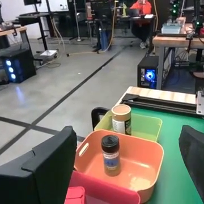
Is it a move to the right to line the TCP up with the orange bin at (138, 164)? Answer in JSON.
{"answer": true}
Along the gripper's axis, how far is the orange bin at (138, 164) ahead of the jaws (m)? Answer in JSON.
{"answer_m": 0.323}
